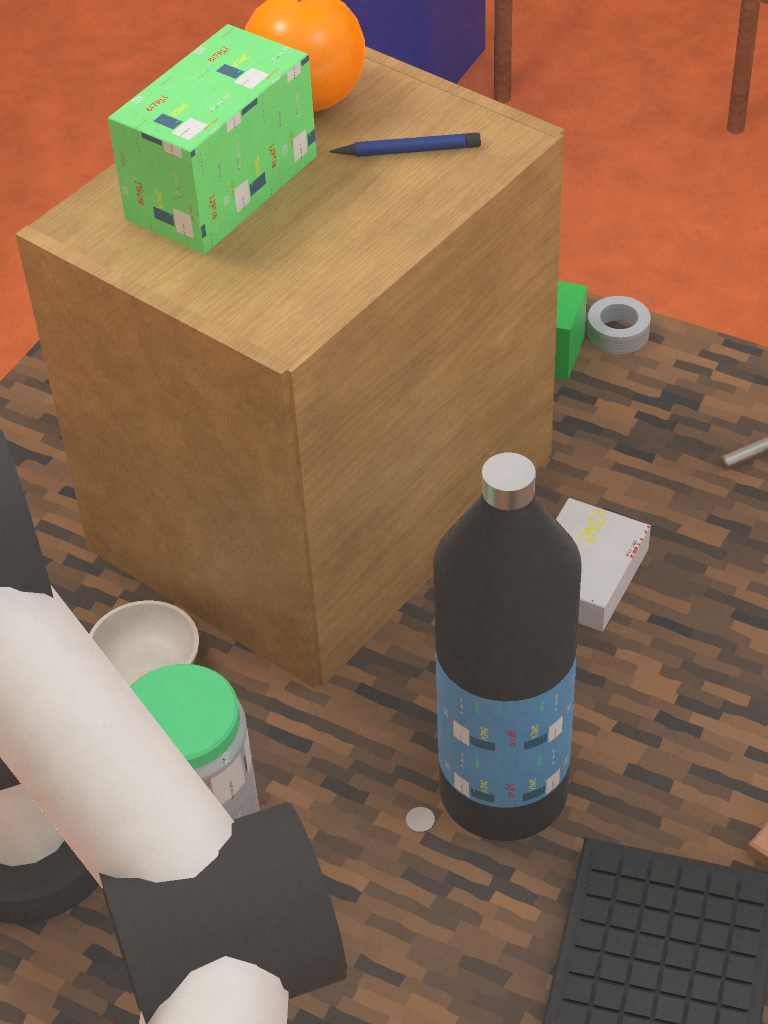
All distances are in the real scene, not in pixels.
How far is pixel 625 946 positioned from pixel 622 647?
0.832ft

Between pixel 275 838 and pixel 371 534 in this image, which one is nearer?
pixel 275 838

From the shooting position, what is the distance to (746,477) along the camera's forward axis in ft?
4.860

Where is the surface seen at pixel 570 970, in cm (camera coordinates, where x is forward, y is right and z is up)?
(118.0, 11.6, -28.6)

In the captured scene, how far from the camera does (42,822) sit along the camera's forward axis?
120.4cm

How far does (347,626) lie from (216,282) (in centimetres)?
28.6

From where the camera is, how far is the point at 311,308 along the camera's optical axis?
3.836 ft

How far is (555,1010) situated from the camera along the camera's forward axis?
116.5cm

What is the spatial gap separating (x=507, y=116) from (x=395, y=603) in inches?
14.19

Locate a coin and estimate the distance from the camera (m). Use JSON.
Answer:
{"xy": [420, 819], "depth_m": 1.277}

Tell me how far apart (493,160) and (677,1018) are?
564 mm

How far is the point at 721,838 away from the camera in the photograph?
1.260m

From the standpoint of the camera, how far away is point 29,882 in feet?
3.991

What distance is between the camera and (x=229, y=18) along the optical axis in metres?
3.280

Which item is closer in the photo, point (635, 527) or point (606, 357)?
point (635, 527)

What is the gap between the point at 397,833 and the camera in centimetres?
127.2

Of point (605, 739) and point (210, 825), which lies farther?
point (605, 739)

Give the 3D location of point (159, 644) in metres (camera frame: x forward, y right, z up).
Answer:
(1.385, -0.164, -0.097)

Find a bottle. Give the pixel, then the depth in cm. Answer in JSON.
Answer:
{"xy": [505, 657], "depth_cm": 111.9}
